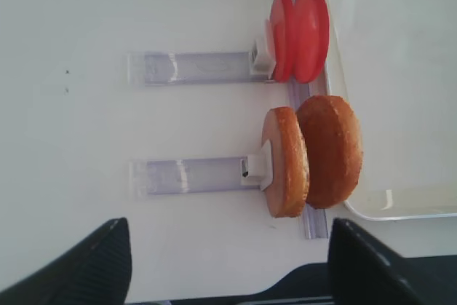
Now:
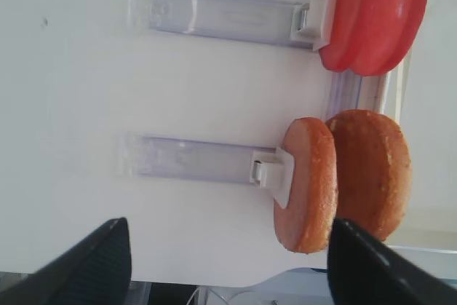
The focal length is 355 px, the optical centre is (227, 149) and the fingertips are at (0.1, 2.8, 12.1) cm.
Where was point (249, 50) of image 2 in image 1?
[222, 87]
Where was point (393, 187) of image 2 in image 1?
[345, 129]
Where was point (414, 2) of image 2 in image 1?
[321, 16]
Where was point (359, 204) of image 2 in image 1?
[328, 160]
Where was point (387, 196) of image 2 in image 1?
[343, 137]
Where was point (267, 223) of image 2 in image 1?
[264, 220]
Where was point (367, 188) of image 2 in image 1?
[328, 143]
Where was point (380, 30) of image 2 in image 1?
[306, 44]
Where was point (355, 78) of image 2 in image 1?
[305, 93]
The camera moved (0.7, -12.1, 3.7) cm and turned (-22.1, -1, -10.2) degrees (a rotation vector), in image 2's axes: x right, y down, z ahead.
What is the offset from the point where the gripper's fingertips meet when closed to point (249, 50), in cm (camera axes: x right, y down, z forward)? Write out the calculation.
Match in image 1: (222, 87)
Lens distortion: small
With the camera's turn undone = (222, 87) rotated by (22.1, 1, 10.2) degrees = (254, -71)
Disparity in y = -71 - 50 = -121 px
Pixels from centre = -71 - 149 = -220 px
Depth = (focal length · move down - pixels from centre · move ahead) / disparity = (355 · (-12.1) - (-220) · 3.7) / (-121) = (-4295.5 - (-814)) / (-121) = -3481.5 / (-121) = 28.8 cm
Right of the camera = (x - centre x) · depth / focal length = (249 - 227) · 28.8 / 355 = 1.8 cm
Down from the camera = (y - centre y) · depth / focal length = (50 - 149) · 28.8 / 355 = -8.0 cm
From the fingertips = (right, down, depth) - fingertips = (1.8, -8.0, 28.8) - (0.1, 2.8, 12.1) = (1.7, -10.8, 16.7) cm
Between the fingers? no
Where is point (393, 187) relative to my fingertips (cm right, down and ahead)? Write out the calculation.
Match in image 1: (345, 129)
Lens distortion: small
With the camera's turn undone = (345, 129) rotated by (22.1, 1, 10.2) degrees = (378, 7)
Disparity in y = 7 - 187 = -180 px
Pixels from centre = 7 - 149 = -142 px
Depth = (focal length · move down - pixels from centre · move ahead) / disparity = (355 · (-12.1) - (-142) · 3.7) / (-180) = (-4295.5 - (-525.4)) / (-180) = -3770.1 / (-180) = 20.9 cm
Right of the camera = (x - centre x) · depth / focal length = (393 - 227) · 20.9 / 355 = 9.8 cm
Down from the camera = (y - centre y) · depth / focal length = (187 - 149) · 20.9 / 355 = 2.2 cm
From the fingertips = (right, down, depth) - fingertips = (9.8, 2.2, 20.9) - (0.1, 2.8, 12.1) = (9.7, -0.6, 8.8) cm
Between the fingers? no
